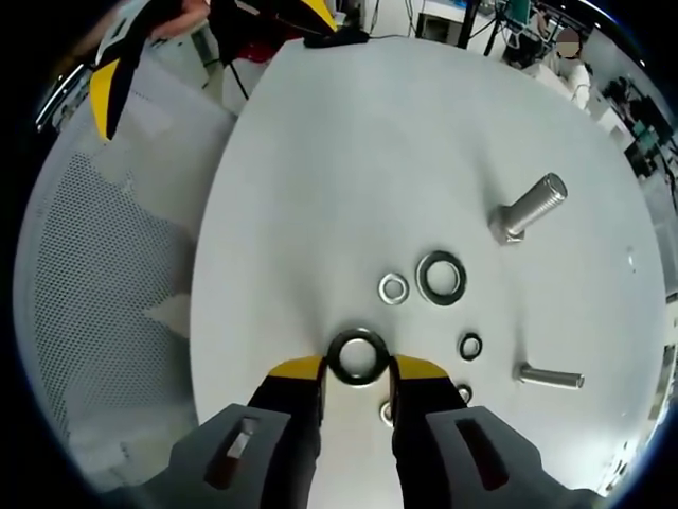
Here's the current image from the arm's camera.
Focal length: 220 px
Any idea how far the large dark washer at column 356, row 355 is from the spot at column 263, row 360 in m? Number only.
0.057
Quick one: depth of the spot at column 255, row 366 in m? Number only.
0.121
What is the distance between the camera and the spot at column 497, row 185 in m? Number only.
0.154
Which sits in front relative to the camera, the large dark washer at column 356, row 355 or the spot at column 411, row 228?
large dark washer at column 356, row 355
